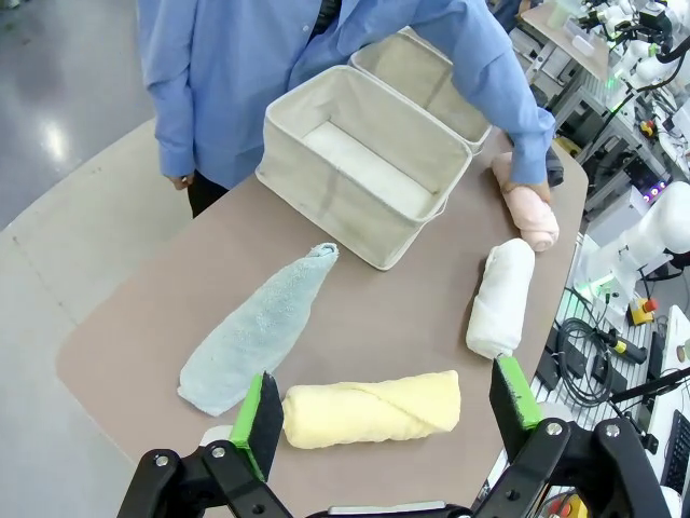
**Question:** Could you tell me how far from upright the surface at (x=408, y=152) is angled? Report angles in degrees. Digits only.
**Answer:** 3

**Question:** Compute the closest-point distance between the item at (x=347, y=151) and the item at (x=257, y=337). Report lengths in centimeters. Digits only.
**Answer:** 14.2

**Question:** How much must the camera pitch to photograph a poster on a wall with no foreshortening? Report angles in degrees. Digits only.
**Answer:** 57

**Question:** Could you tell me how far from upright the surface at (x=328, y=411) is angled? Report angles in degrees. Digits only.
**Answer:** 82

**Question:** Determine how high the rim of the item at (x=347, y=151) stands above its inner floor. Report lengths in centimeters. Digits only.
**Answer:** 13.1

